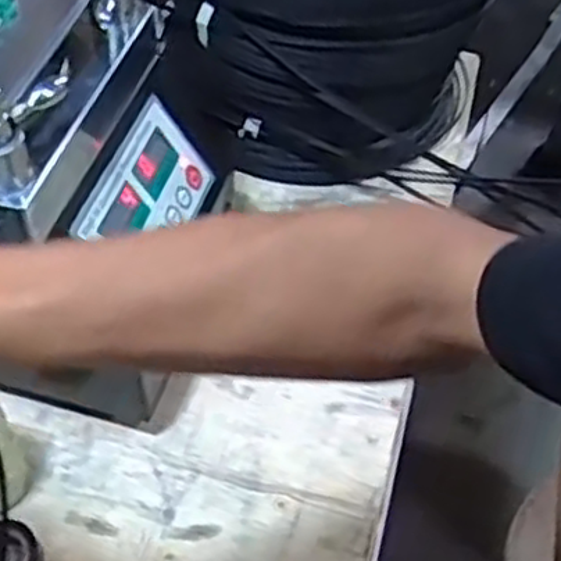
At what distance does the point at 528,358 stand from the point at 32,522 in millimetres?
425

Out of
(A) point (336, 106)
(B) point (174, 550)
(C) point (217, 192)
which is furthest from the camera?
(A) point (336, 106)

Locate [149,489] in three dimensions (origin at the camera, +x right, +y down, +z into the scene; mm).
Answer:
(-100, 159, 658)

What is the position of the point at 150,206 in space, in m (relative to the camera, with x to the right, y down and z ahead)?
(-0.096, -0.055, 0.648)

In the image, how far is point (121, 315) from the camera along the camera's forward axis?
32.8 centimetres

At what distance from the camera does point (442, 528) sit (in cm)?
139.9

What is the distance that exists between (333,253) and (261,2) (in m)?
0.463

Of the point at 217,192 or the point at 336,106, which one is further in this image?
the point at 336,106

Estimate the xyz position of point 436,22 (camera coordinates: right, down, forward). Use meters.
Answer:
(0.134, -0.223, 0.797)

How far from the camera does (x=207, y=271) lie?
13.32 inches

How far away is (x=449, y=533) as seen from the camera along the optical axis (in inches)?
55.00

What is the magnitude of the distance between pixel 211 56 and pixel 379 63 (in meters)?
0.154

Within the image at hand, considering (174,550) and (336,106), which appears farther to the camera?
(336,106)

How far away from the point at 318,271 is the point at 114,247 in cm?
8.0

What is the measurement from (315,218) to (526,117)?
6.620ft

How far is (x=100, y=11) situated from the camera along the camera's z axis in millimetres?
583

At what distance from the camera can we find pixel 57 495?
0.648 metres

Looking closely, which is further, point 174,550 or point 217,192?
point 217,192

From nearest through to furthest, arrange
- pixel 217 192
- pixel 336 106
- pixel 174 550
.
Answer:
pixel 174 550 < pixel 217 192 < pixel 336 106

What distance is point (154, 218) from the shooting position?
0.653 meters

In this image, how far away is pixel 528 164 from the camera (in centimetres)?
225.2

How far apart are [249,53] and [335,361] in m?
0.477

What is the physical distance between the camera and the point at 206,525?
640 mm
